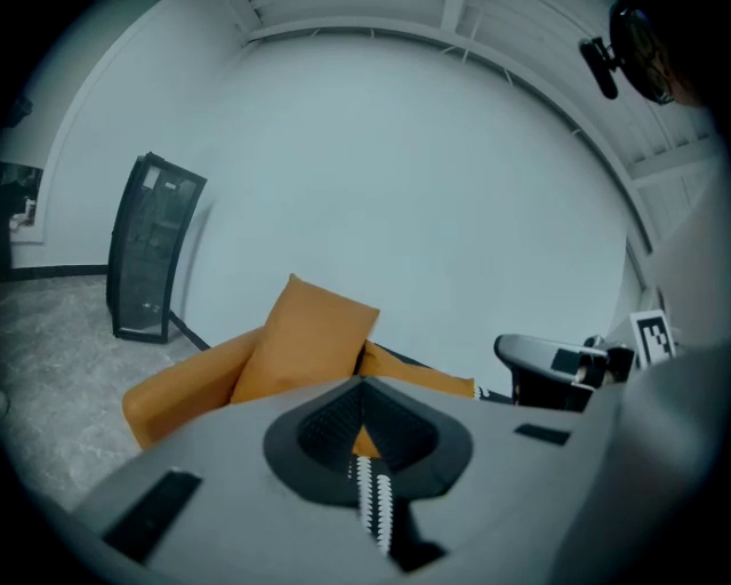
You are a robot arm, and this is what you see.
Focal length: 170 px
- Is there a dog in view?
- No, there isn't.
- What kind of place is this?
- It is an indoor room with pale walls and a grey floor.
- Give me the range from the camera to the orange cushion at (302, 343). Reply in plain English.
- The photo places the orange cushion at (302, 343) at a depth of 50.7 centimetres.
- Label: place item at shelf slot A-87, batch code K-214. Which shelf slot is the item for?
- The item goes in shelf slot A-87.
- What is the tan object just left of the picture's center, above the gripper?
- A cushion
